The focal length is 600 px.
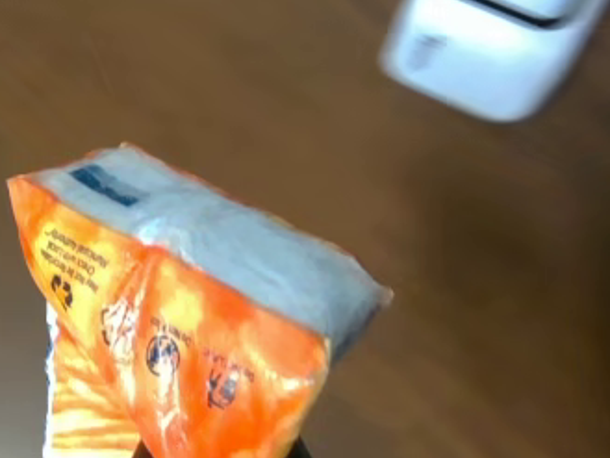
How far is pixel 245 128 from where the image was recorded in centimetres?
38.1

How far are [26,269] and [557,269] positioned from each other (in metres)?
0.312

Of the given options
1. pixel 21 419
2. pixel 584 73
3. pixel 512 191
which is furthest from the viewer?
pixel 584 73

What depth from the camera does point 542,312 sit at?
36.5 centimetres

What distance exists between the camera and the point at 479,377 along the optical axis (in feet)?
1.151

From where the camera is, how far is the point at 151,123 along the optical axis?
37.6cm

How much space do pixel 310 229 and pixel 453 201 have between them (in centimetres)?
8.7

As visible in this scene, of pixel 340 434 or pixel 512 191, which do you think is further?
pixel 512 191

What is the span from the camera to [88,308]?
0.082 meters

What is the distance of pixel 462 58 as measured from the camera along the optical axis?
0.358 meters

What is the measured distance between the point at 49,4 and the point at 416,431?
14.14 inches

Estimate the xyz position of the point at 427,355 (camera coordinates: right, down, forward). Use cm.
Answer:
(6.7, 7.1, 35.1)

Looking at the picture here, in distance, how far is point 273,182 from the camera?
0.372 metres

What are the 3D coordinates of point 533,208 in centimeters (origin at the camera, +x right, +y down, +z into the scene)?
(13.2, -1.2, 38.3)

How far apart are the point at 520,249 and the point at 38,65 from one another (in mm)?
324

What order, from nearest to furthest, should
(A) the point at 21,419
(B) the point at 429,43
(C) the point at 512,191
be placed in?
(A) the point at 21,419, (B) the point at 429,43, (C) the point at 512,191

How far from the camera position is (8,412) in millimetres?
318

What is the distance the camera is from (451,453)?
337 mm

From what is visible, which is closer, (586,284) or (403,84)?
(586,284)

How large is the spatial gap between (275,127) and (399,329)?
0.472ft

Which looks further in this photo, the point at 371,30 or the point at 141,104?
the point at 371,30

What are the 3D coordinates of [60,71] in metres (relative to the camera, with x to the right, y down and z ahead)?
(-0.162, -0.105, 0.381)
